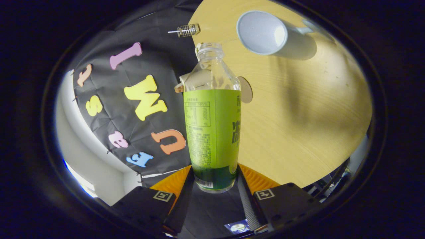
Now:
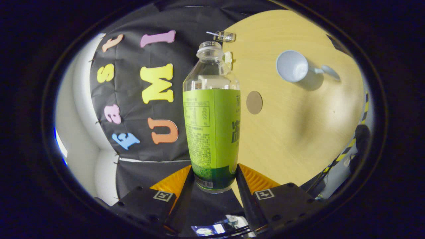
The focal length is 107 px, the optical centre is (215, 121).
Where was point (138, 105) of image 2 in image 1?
[137, 124]
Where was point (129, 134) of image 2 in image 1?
[141, 153]
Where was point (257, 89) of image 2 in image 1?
[240, 74]
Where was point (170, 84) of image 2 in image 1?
[157, 95]
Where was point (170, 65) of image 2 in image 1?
[150, 76]
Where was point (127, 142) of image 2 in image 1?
[142, 161]
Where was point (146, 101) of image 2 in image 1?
[142, 119]
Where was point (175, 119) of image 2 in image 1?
[176, 126]
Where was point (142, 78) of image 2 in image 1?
[129, 98]
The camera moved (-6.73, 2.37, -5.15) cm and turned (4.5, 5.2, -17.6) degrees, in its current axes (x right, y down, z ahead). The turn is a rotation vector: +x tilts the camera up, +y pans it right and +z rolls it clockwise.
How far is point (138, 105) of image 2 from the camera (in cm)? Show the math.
Same point in image 1: (137, 124)
Lens distortion: too large to triangulate
Depth by eye ≈ 75.7 cm
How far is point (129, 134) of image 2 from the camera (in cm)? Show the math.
Same point in image 1: (141, 153)
Lens distortion: too large to triangulate
Depth by eye ≈ 87.3 cm
